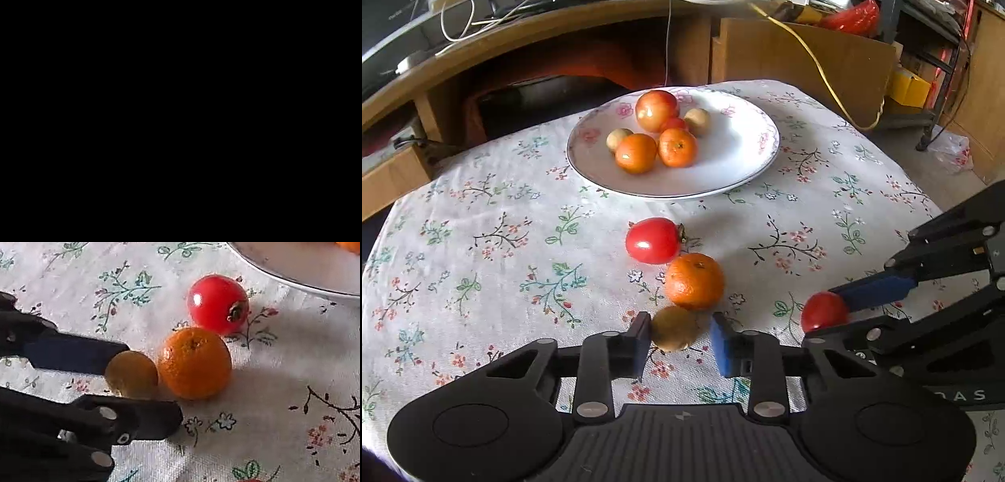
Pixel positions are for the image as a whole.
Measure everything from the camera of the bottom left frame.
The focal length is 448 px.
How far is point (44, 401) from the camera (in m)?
0.134
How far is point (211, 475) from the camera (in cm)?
18.3
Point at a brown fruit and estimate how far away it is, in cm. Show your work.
Pixel: (132, 373)
Endpoints: (104, 375), (158, 375)
Size in pixels = 158 - 104 = 54 px
True size ≈ 2.4 cm
Depth = focal length * true size / size in pixels = 448 * 2.4 / 54 = 19.9 cm
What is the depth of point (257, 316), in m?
0.227
